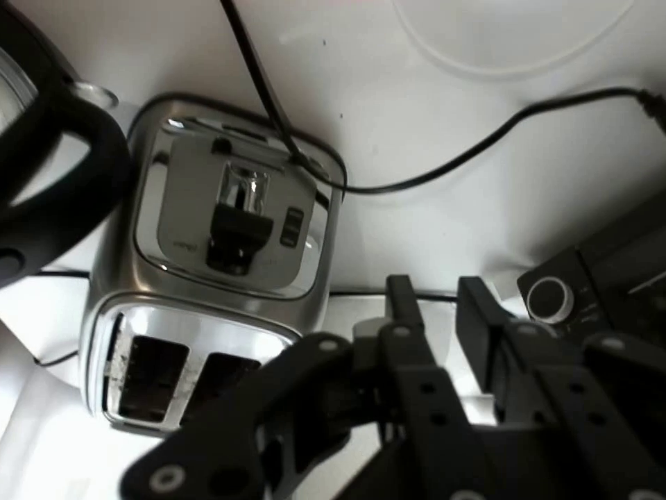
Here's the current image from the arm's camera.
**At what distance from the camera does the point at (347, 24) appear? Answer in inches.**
The camera is 14.2in from the point at (347, 24).

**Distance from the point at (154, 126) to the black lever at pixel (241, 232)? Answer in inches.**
About 4.3in apart.

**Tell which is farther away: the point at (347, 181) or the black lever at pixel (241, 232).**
Looks like the point at (347, 181).

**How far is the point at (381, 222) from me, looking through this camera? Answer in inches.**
20.0in from the camera.

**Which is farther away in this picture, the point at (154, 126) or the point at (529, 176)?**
The point at (529, 176) is further away.

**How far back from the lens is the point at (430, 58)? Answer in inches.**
About 14.8in from the camera.

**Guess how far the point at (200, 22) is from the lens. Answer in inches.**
About 14.3in from the camera.

